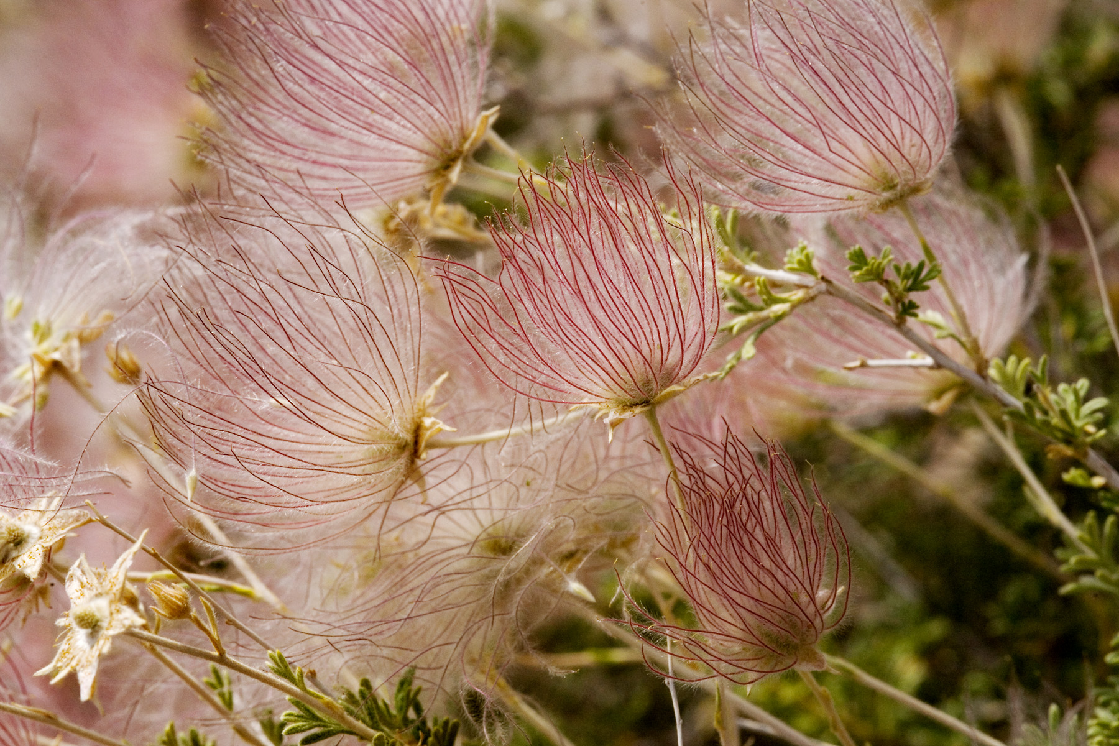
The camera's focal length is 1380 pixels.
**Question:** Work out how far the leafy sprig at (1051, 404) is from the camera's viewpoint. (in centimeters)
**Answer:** 17.4

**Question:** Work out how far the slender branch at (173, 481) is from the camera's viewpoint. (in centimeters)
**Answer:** 17.6

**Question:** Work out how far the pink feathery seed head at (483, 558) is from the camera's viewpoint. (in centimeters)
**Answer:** 17.6

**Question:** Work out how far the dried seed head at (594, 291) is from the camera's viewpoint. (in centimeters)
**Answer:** 15.9

